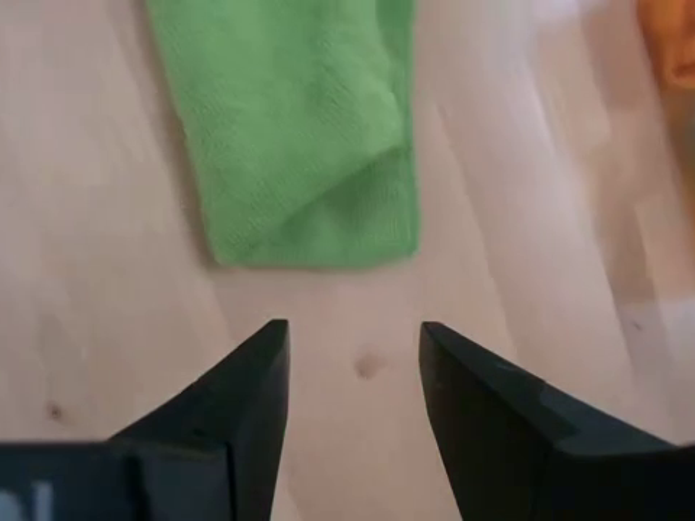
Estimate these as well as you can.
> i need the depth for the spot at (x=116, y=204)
Close to 165 millimetres.
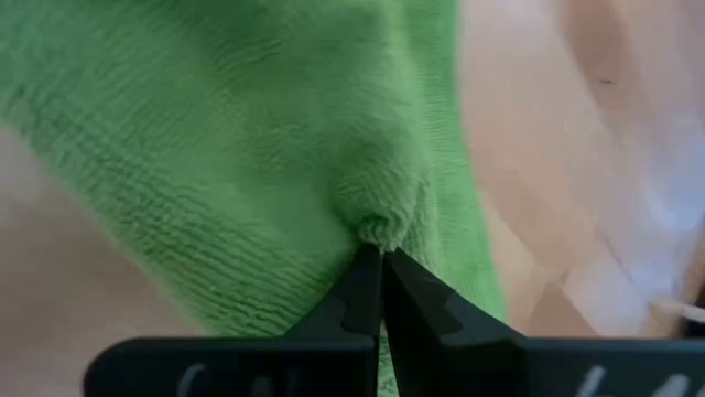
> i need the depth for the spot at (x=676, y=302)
Close to 287 millimetres.
